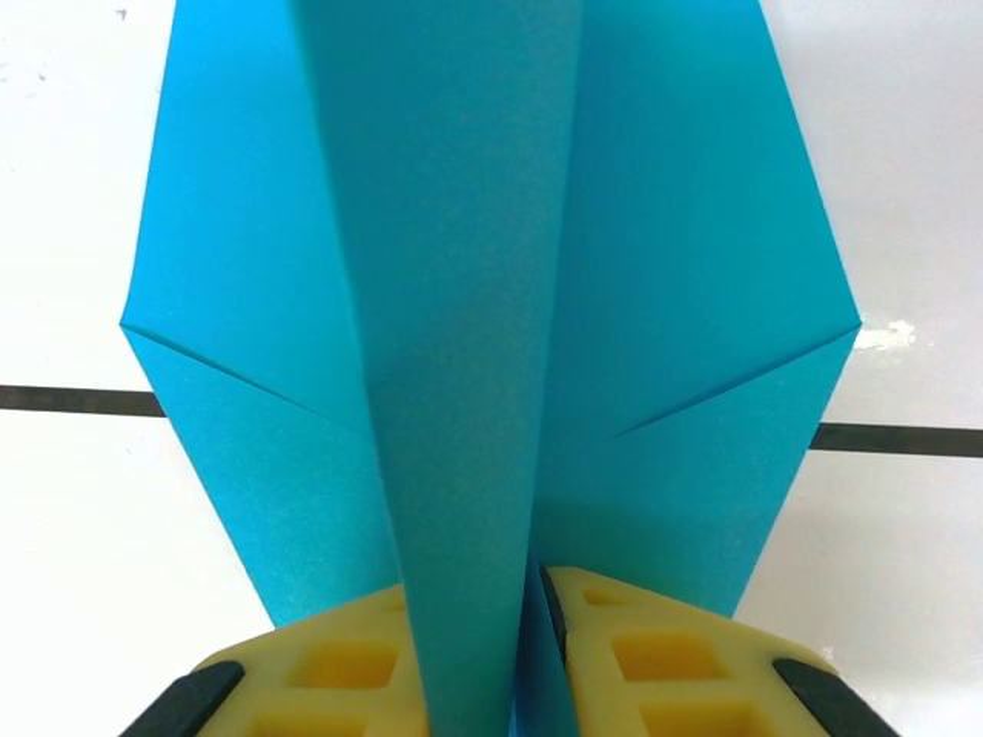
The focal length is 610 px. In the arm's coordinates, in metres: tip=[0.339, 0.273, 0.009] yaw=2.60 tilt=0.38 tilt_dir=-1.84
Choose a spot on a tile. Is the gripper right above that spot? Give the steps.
Tile: at (125, 584)
Spot straight below the gripper: (504, 598)
Offset right in the picture ≈ -0.063 m
Offset up in the picture ≈ 0.000 m
Picture right, in the arm's axes = (cos(yaw), sin(yaw)) = (cos(2.60), sin(2.60)) = (-0.857, 0.516)
Picture up, in the arm's axes = (-sin(yaw), cos(yaw)) = (-0.516, -0.857)
Move = offset right × picture right + offset up × picture up = -0.063 × (-0.857, 0.516) + 0.000 × (-0.516, -0.857) = (0.054, -0.033) m
New position = tip + move = (0.339, 0.273) + (0.054, -0.033) = (0.393, 0.240) m
Distance to move = √(0.054² + (-0.033)²) = 0.063 m
Lined up (within 0.02 m)? 0.063 ≥ 0.02, so no
